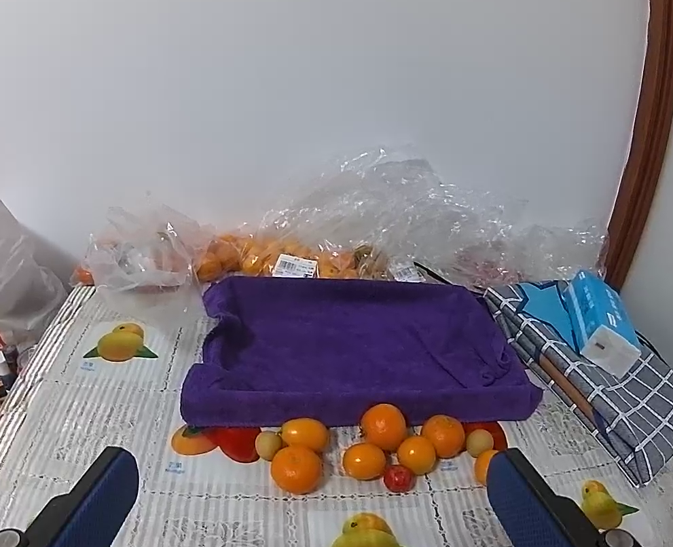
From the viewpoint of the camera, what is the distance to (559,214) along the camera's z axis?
28.18 inches

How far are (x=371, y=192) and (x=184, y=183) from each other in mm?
291

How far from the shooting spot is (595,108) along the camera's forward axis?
2.058 ft

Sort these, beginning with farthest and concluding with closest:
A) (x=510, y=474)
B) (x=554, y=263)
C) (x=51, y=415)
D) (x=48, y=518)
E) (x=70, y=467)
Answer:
1. (x=554, y=263)
2. (x=51, y=415)
3. (x=70, y=467)
4. (x=510, y=474)
5. (x=48, y=518)

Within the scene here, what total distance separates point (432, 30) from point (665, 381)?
24.47 inches

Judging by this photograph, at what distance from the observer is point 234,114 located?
0.583 metres

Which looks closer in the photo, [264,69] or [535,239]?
[264,69]

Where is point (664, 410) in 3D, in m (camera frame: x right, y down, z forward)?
(0.442, 0.160, 0.406)

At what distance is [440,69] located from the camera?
0.586 m

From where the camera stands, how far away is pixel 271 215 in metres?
0.639

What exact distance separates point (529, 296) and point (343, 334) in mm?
278

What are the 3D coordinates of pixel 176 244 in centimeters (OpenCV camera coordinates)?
(-17.4, -3.5, 43.6)

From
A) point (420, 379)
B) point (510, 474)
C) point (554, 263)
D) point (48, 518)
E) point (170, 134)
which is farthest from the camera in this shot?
point (554, 263)

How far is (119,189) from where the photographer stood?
1.977 feet

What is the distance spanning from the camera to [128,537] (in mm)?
239

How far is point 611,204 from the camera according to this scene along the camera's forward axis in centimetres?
71.7

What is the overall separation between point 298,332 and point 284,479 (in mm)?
214

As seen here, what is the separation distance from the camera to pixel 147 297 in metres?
0.517

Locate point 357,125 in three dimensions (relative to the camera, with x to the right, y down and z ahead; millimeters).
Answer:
(34, -229, 614)

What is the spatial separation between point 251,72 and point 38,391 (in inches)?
19.89

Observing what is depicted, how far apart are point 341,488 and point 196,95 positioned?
0.555 metres

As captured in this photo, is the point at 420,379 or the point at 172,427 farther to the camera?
the point at 420,379
